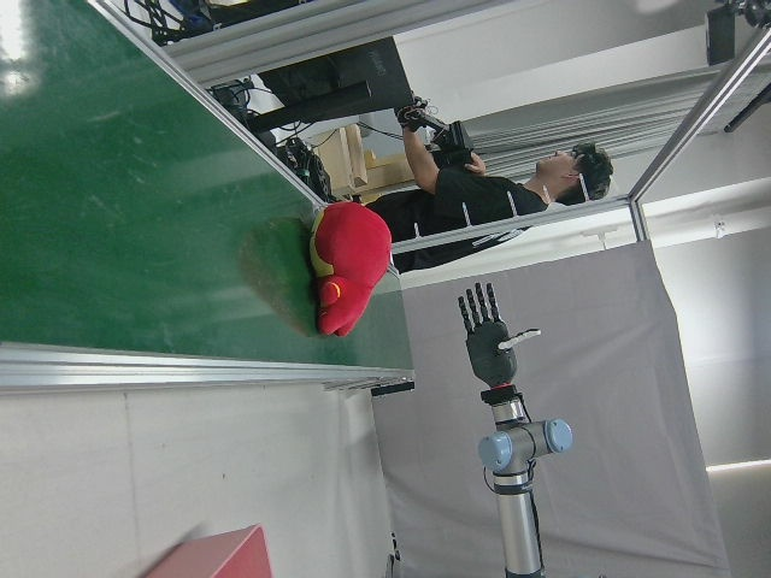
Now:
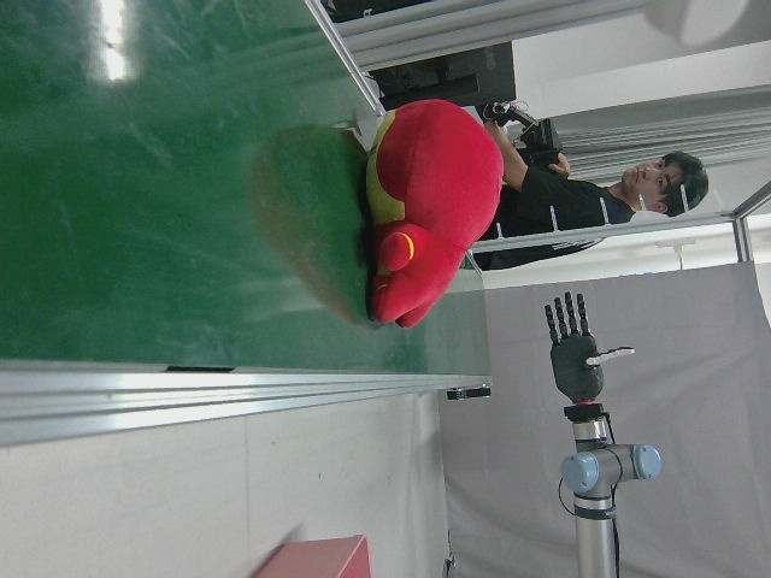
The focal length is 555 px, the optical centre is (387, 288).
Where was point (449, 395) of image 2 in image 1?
[374, 392]
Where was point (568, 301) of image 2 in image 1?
[478, 291]
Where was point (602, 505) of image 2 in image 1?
[519, 480]
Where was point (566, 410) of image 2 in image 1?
[483, 394]
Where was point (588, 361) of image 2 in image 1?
[500, 346]
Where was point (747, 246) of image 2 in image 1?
[643, 226]
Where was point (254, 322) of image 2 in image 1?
[23, 300]
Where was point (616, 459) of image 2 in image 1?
[529, 435]
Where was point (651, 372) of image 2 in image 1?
[567, 352]
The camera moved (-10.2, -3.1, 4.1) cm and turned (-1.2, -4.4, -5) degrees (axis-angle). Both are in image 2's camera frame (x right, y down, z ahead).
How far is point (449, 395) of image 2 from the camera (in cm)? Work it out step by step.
Same point in image 1: (374, 392)
Lens distortion: small
Without the rotation = (374, 392) rotated by (1.2, 4.4, 5) degrees = (408, 380)
Shift in x = 408 - 449 = -41 px
Pixels from centre = 408 - 387 = 21 px
Depth = (focal length × move right - pixels from centre × move ahead) / shift = (555 × (-10.2) - 21 × 4.1) / (-41) = (-5661 - 86.1) / (-41) = -5747.1 / (-41) = 140.2 cm
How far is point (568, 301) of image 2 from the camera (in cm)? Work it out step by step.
Same point in image 1: (478, 291)
Lens distortion: small
Without the rotation = (478, 291) rotated by (1.2, 4.4, 5) degrees = (522, 289)
Shift in x = 522 - 568 = -46 px
Pixels from centre = 522 - 387 = 135 px
Depth = (focal length × move right - pixels from centre × move ahead) / shift = (555 × (-10.2) - 135 × 4.1) / (-46) = (-5661 - 553.5) / (-46) = -6214.5 / (-46) = 135.1 cm
